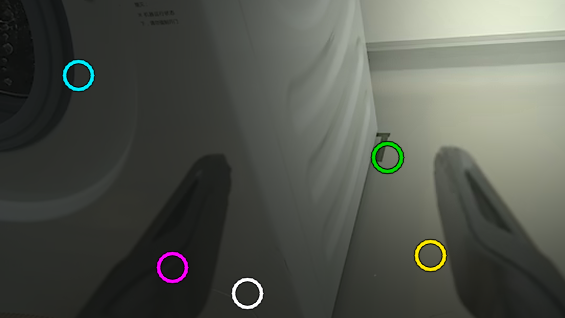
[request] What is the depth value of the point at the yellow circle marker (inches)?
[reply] 27.1 inches from the camera.
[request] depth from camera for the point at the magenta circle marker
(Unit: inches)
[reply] The point at the magenta circle marker sits about 3.5 inches away.
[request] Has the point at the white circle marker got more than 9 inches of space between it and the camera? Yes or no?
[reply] yes
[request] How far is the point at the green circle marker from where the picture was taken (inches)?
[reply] Looks like 33.9 inches.
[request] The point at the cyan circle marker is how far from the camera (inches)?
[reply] Roughly 17.5 inches.
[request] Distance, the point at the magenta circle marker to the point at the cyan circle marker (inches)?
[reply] The distance is about 15.6 inches.
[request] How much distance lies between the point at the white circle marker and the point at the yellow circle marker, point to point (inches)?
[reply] That's roughly 10.6 inches.
